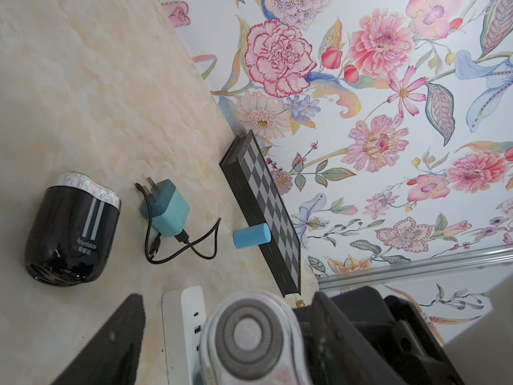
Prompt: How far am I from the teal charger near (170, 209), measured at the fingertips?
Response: 19.4 cm

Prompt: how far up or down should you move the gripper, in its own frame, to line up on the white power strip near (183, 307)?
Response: down by 15.0 cm

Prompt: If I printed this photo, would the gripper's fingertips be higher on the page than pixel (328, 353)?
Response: yes

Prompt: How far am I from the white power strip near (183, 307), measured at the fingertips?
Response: 19.0 cm

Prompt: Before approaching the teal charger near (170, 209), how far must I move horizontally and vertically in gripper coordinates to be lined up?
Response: left by 6.1 cm, then down by 8.2 cm

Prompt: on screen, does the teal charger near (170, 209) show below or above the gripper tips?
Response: above

